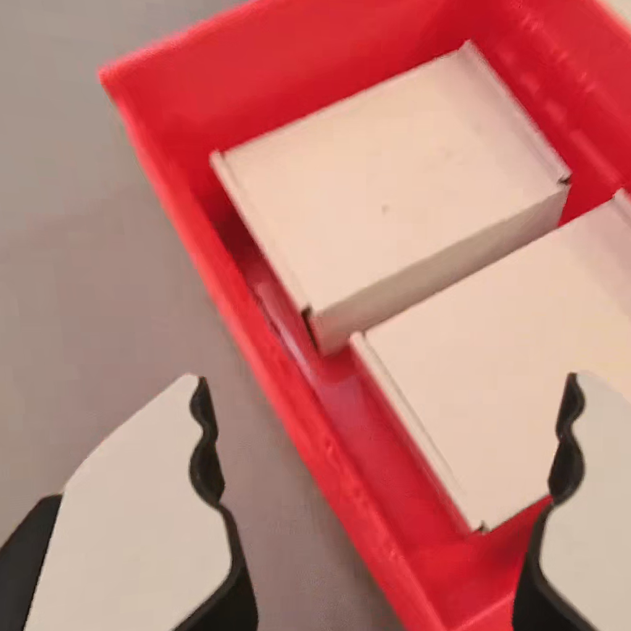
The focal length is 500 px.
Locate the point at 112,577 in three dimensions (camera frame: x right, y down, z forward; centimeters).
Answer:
(-2.8, 3.8, 7.0)

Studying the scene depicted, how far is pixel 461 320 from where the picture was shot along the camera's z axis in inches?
9.10

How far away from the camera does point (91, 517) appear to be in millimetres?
82

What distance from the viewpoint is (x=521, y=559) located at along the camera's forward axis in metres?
0.223

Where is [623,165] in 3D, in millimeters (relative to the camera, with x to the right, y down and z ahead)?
(156, -73, 248)

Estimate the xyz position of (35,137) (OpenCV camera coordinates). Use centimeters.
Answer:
(-18.1, -11.2, 39.6)

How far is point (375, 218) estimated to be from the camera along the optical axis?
261mm

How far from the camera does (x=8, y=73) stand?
0.425 metres

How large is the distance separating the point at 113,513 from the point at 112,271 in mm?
277

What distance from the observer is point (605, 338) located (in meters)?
0.217

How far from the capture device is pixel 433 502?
0.242 metres

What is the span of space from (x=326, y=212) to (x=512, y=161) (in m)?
0.100

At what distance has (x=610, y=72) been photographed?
9.54 inches

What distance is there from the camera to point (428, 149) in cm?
27.6
